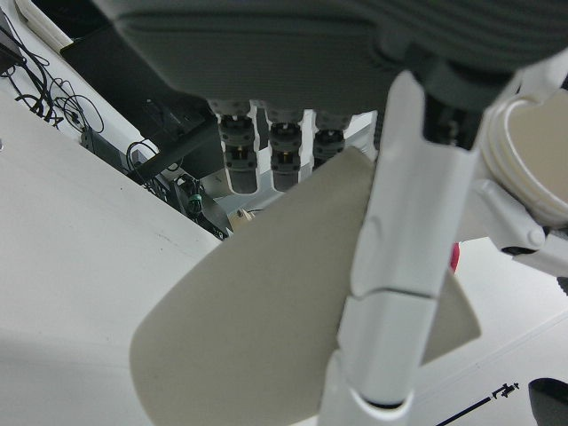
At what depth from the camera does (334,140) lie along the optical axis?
0.18 metres

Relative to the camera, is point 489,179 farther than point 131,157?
No

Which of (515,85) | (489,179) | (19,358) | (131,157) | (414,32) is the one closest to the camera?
(414,32)

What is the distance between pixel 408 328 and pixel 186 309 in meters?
0.07

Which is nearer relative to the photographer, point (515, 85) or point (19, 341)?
point (515, 85)

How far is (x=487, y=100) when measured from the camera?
0.07 metres

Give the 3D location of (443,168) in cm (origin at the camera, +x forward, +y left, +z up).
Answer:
(7.5, -2.9, 0.8)

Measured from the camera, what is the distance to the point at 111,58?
0.81m

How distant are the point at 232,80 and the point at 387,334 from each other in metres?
0.06

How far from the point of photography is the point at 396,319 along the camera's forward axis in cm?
8.3

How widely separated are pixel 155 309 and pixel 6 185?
43.6cm

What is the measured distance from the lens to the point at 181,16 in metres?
0.07

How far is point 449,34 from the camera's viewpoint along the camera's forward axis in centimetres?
6.0

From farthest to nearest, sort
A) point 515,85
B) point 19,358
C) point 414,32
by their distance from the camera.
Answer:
point 19,358 > point 515,85 > point 414,32

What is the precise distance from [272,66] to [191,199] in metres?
1.21

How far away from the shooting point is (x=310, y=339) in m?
0.11

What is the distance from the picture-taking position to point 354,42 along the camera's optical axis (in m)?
0.08

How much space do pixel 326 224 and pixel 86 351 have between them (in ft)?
1.38

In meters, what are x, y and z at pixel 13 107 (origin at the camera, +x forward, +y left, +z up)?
(0.572, 0.380, 0.145)

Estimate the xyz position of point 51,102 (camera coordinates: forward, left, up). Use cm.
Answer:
(73.3, 41.9, 19.5)

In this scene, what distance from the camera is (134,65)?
83.1 centimetres

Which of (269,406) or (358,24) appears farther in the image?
(269,406)
